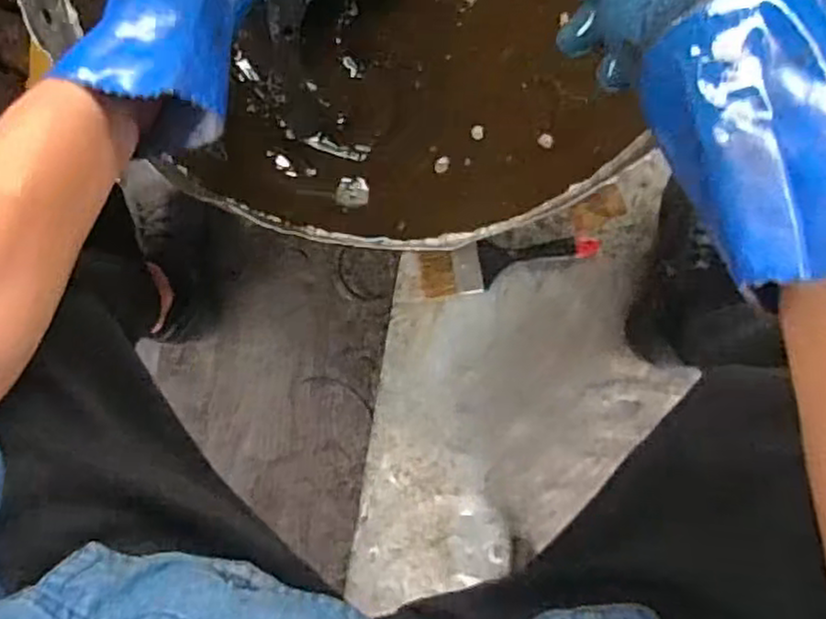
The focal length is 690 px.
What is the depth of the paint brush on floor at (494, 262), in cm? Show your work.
Endpoints: (418, 280), (600, 242)
True size ≈ 22.0 cm
Apparent size = √((600 - 418)² + (280 - 242)²) = 186 px
Depth = focal length × true size / apparent size = 690 × 22.0 / 186 = 81.6 cm
